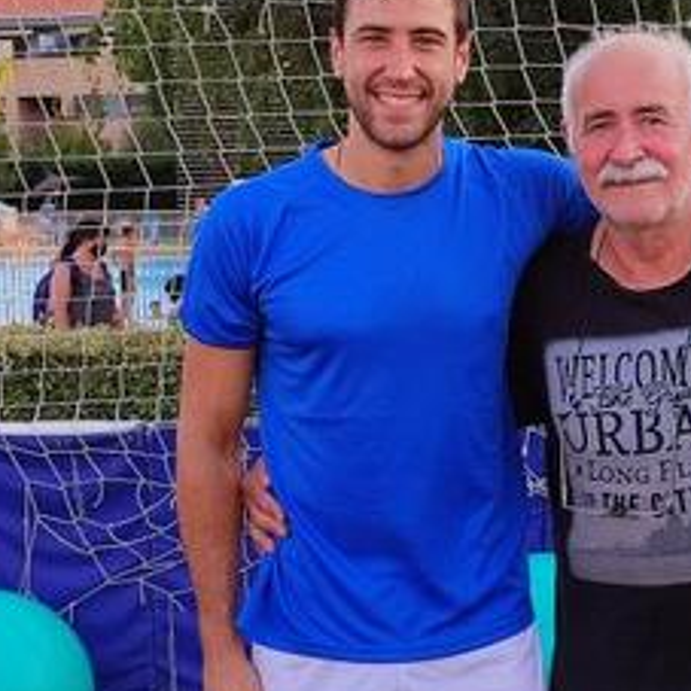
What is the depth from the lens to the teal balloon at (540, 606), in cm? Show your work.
Edges: (544, 552), (544, 673)
Actual span across the line of sight: about 31.6 cm
Span in the image = 673 - 552 = 121 px
Focal length: about 1560 px
Depth = focal length * actual span / span in the image = 1560 * 31.6 / 121 = 407.4 cm
